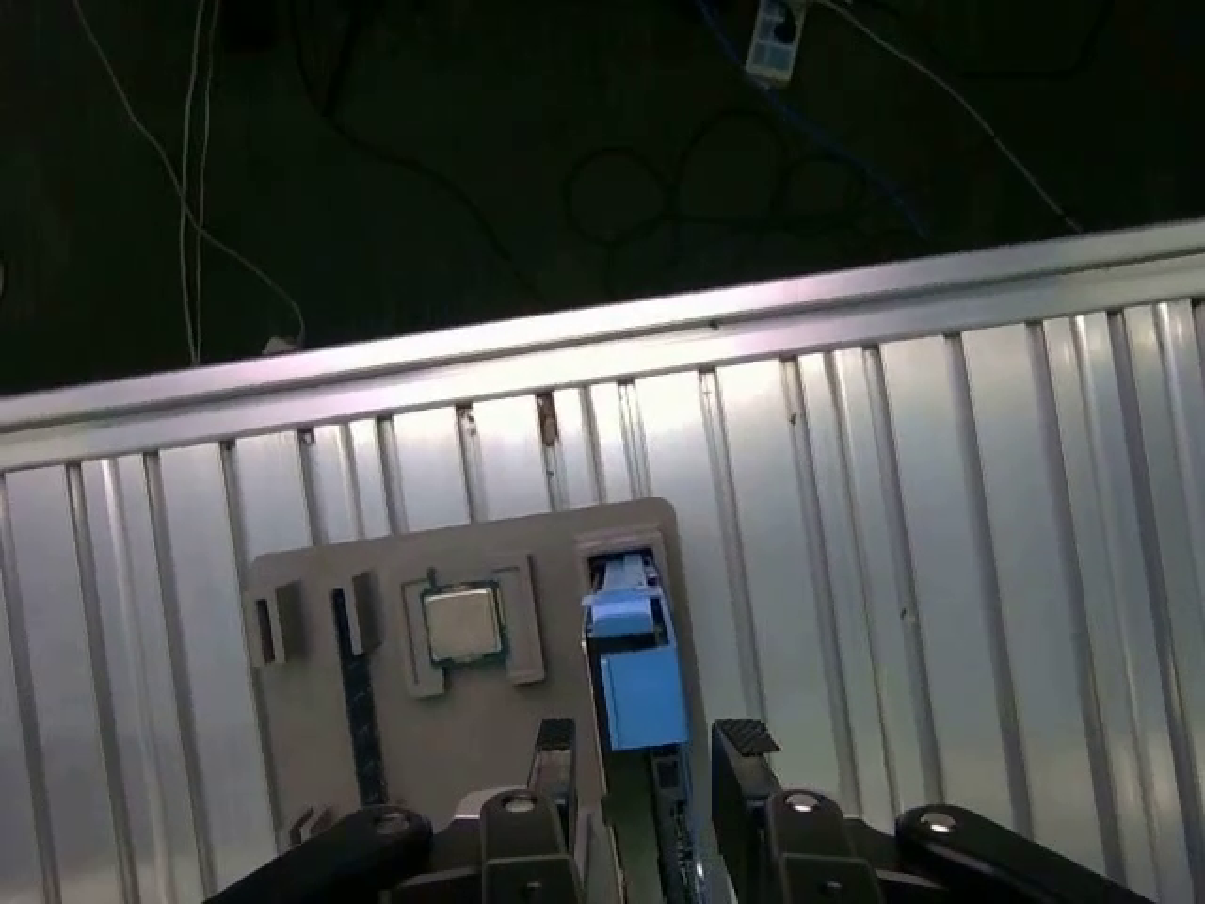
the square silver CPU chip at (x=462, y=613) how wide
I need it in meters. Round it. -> around 0.03 meters
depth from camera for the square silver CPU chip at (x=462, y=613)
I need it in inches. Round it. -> around 14 inches
